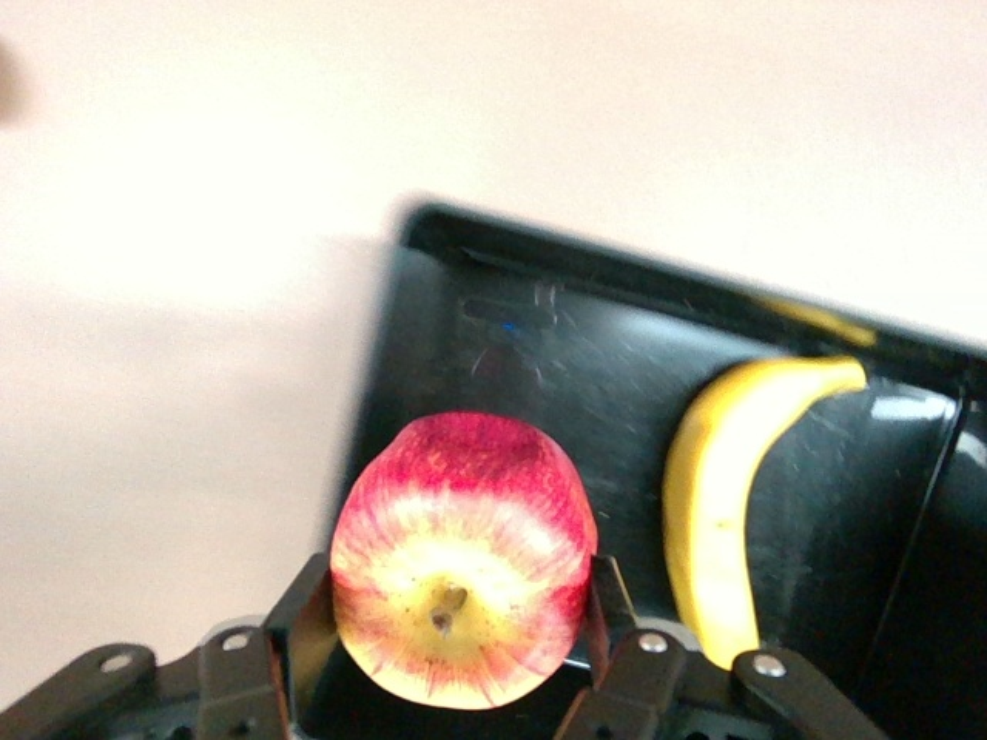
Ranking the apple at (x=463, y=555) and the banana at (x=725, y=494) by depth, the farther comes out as the banana.
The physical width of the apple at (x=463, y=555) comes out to 2.5 in.
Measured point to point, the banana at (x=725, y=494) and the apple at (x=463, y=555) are 8.2 in apart.
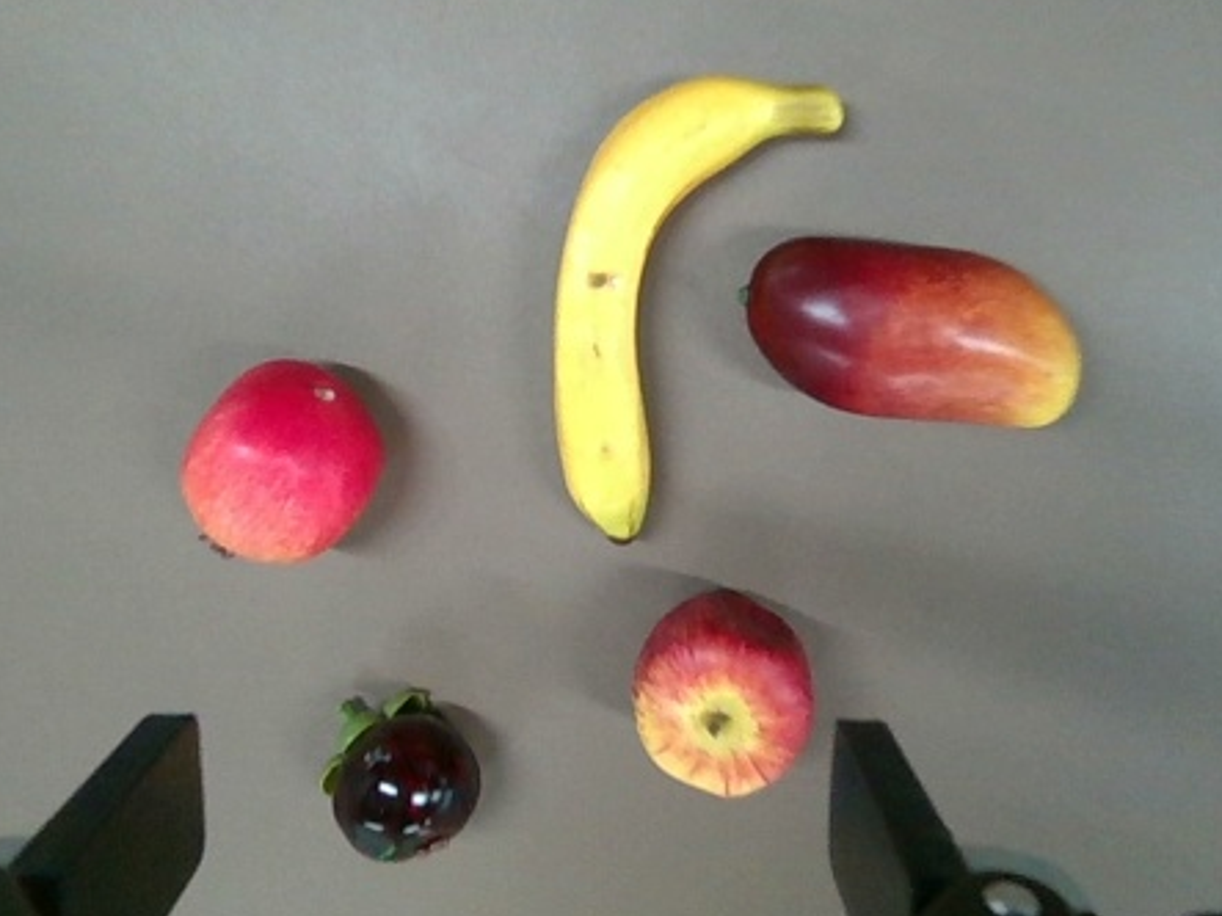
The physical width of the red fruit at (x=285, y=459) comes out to 3.2 in.
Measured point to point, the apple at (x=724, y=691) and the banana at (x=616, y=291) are 6.0 in apart.
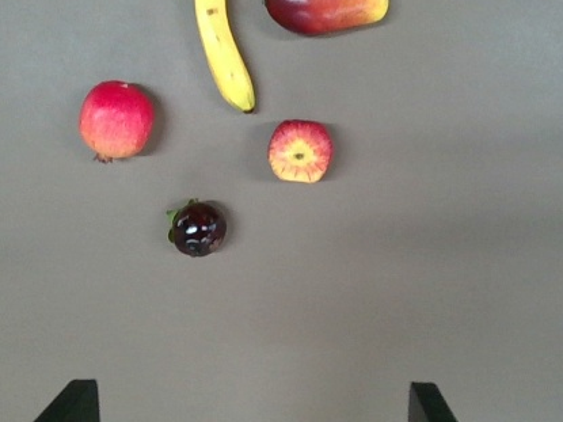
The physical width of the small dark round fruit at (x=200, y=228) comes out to 2.3 in.
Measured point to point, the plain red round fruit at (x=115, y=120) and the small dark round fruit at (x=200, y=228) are 5.6 in apart.
